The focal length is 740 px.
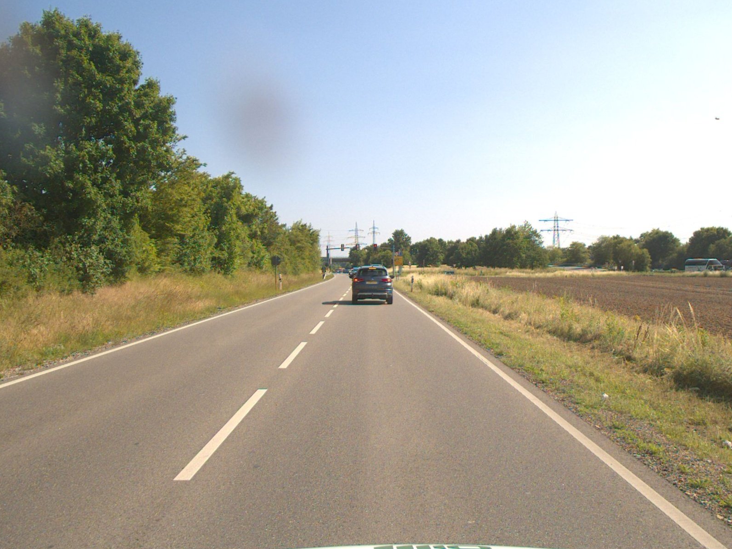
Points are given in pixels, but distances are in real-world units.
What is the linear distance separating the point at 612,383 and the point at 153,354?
306 inches

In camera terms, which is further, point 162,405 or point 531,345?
point 531,345

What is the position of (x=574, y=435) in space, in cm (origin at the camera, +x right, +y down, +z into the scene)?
(194, 143, 683)

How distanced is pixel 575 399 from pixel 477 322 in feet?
42.7

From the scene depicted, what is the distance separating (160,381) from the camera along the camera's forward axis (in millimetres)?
10076

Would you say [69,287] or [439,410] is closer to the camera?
[439,410]

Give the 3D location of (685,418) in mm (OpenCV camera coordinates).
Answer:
(3473, 1493, 7950)

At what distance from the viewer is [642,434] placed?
22.6 ft

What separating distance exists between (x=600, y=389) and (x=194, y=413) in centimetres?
526

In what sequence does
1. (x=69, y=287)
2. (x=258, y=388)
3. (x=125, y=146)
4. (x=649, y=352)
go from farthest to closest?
(x=125, y=146), (x=69, y=287), (x=649, y=352), (x=258, y=388)

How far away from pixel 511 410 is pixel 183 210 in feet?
95.6

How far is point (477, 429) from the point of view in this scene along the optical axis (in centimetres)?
709

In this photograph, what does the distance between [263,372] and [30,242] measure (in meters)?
14.4

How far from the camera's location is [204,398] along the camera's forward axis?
8728 mm

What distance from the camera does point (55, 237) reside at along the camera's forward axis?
73.9 ft

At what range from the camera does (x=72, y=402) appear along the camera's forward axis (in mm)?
8500

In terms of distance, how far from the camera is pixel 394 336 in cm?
1660

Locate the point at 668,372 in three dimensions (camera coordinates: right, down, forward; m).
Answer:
(4.57, 1.41, 11.04)

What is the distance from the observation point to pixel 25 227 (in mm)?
21726

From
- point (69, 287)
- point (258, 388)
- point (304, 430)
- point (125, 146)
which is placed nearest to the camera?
point (304, 430)

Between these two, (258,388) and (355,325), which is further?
(355,325)

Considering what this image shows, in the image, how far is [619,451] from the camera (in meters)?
6.18

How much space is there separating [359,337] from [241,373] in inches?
228
